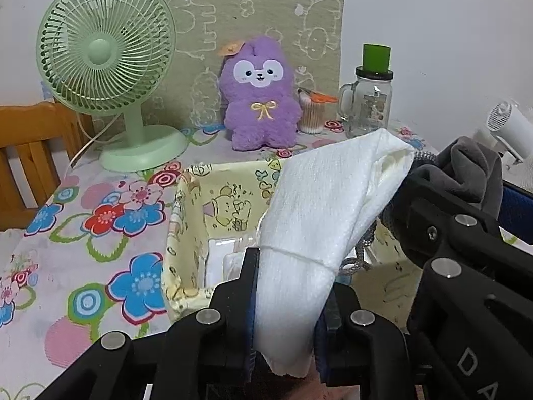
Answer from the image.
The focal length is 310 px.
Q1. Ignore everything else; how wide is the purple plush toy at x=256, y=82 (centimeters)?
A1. about 12.5 centimeters

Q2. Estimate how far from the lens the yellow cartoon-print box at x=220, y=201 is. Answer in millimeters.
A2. about 306 millimeters

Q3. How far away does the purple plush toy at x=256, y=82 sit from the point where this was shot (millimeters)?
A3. about 529 millimeters

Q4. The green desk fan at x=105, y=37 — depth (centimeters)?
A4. about 33.6 centimeters

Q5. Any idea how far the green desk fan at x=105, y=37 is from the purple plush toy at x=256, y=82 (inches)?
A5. about 10.7 inches

